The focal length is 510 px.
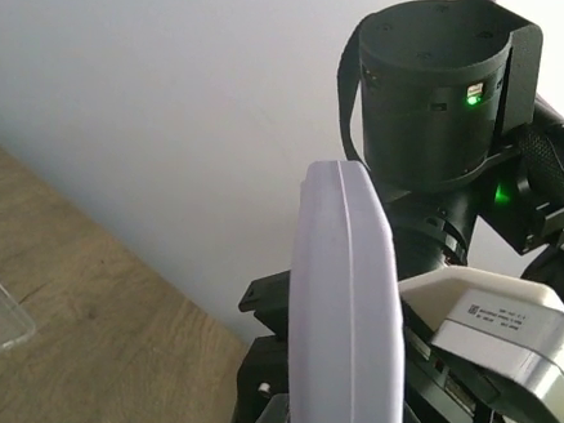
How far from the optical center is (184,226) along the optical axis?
0.758 m

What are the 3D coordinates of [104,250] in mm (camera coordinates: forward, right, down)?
(666, -224, 51)

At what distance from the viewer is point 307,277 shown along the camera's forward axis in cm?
6.3

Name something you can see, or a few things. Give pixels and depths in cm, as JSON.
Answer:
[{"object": "lavender phone case", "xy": [349, 337], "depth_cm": 5.8}]

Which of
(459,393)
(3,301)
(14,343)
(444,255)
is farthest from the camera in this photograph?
(3,301)

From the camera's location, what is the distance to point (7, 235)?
1.843 ft

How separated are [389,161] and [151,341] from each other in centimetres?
45.5

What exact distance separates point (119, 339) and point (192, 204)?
25.0cm

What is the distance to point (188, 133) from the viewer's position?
2.385 feet

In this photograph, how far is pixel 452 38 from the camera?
0.647ft

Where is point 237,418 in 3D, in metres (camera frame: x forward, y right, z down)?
(0.194, -0.017, 0.080)

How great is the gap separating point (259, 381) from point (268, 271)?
57.7 centimetres

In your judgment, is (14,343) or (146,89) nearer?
(14,343)

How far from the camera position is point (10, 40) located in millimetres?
715

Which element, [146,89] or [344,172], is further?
[146,89]

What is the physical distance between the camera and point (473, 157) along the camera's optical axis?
0.210 m

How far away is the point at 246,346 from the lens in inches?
28.89

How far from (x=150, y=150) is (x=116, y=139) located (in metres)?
0.048
